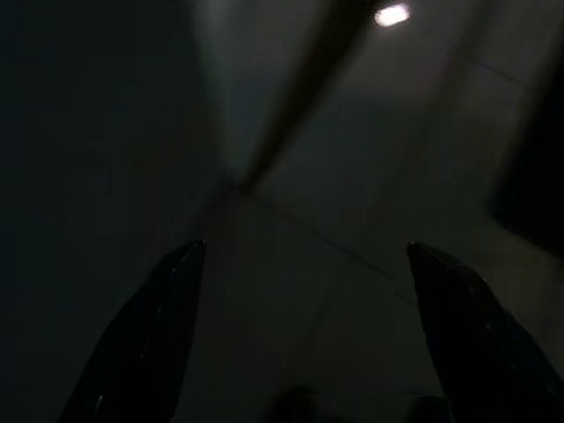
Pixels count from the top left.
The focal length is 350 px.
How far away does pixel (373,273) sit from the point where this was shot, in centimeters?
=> around 68.6 centimeters
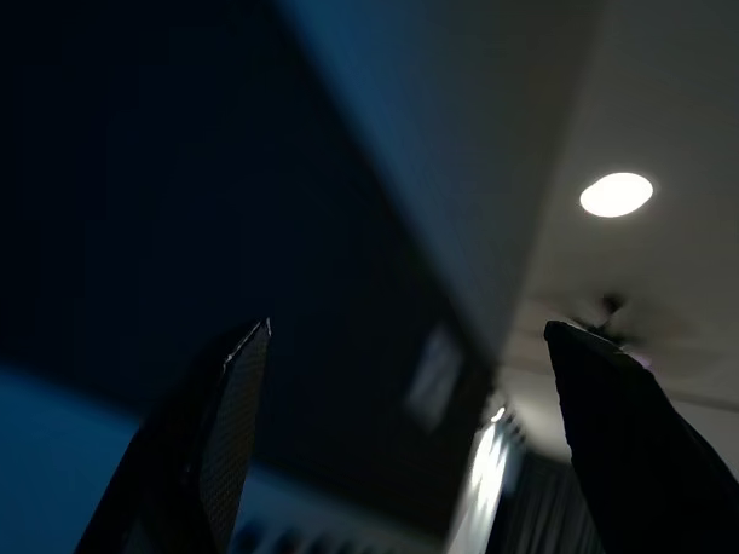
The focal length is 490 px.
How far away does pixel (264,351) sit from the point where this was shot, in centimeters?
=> around 10.9 centimeters
